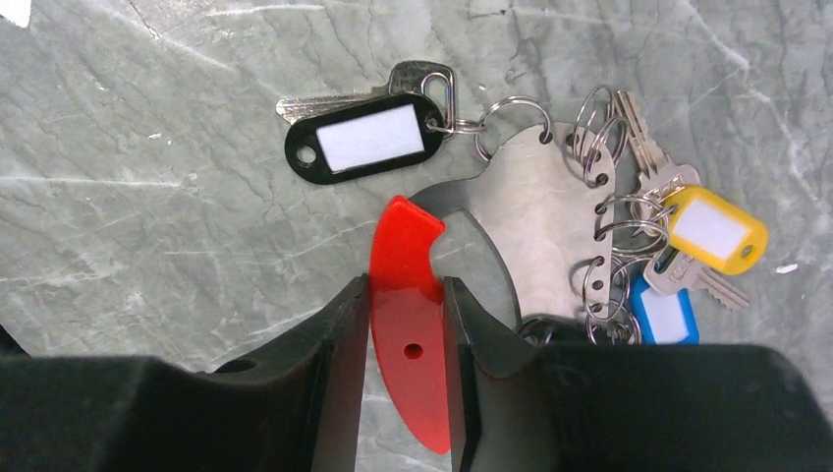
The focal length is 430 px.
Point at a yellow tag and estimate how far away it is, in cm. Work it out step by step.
Position in the image: (712, 228)
Edge pixels: (695, 258), (729, 202)
Size in pixels = √((729 − 695)² + (258 − 202)²) = 66 px
Real size ≈ 2.2 cm
Depth = focal length × real size / size in pixels = 430 × 2.2 / 66 = 14.3 cm
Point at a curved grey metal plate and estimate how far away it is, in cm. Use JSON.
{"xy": [535, 216], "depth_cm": 14.6}
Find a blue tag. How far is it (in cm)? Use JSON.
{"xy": [663, 317], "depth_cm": 16.1}
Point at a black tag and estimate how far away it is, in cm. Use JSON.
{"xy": [363, 139], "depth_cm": 12.9}
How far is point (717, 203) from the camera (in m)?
0.14
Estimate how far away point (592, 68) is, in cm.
12.8
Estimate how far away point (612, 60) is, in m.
0.13
